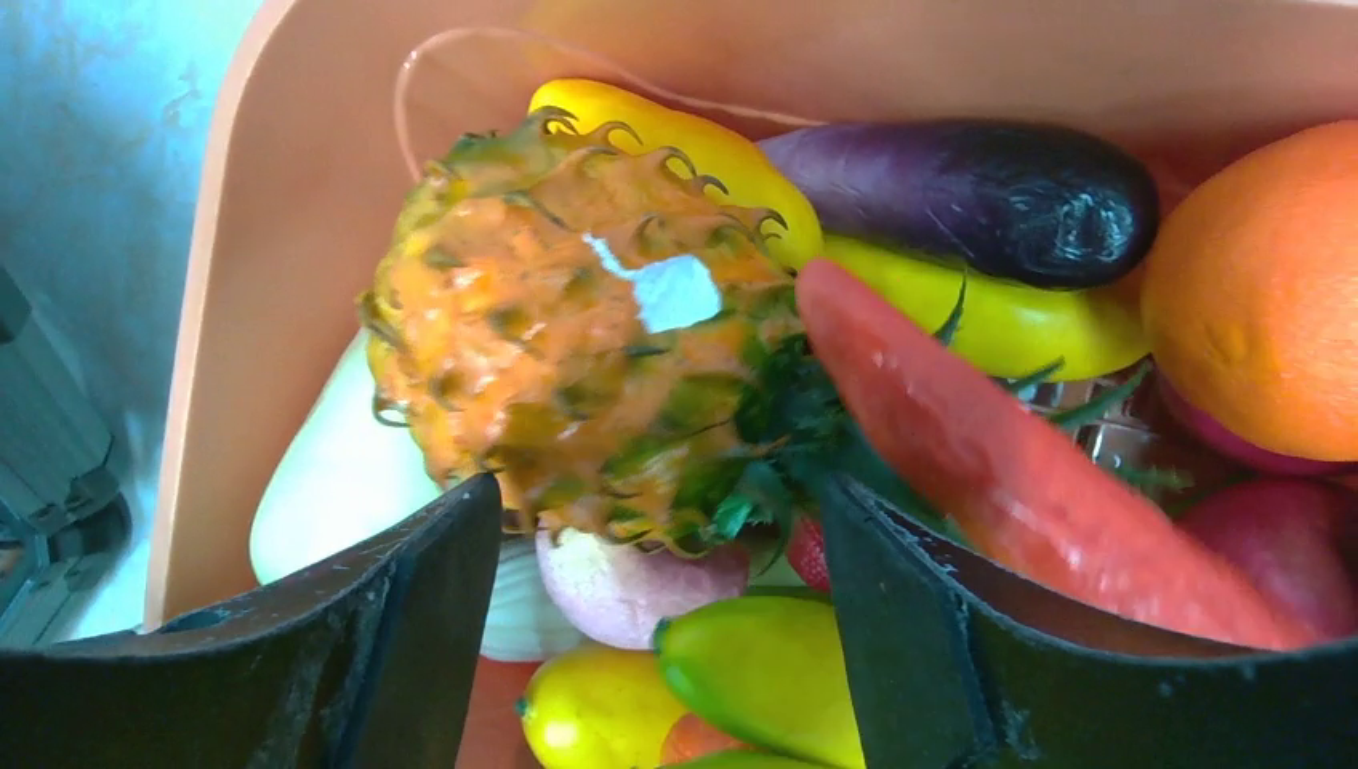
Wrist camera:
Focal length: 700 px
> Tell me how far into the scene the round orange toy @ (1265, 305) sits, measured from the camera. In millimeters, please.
143
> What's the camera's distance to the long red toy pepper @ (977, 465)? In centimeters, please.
12.2
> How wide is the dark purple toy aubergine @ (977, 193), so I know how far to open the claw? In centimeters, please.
4.1
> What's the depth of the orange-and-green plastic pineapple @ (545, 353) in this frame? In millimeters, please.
124
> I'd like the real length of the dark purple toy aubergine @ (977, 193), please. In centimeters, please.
12.3
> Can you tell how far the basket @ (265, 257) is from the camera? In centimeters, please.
19.7
